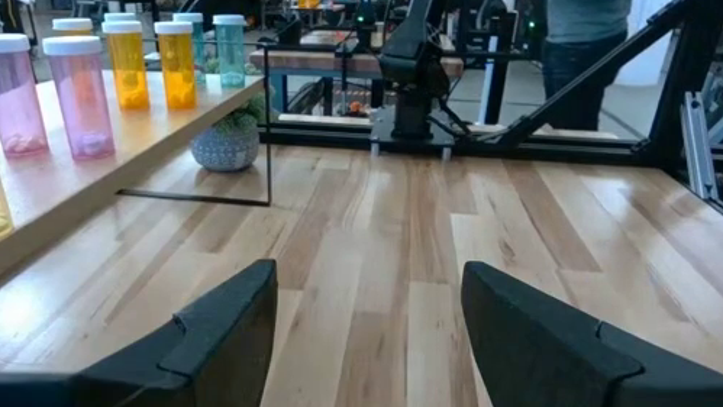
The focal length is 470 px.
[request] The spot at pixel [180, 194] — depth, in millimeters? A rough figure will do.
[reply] 552
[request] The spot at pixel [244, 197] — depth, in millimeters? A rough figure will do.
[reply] 553
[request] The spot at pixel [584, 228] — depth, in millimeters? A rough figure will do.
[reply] 516
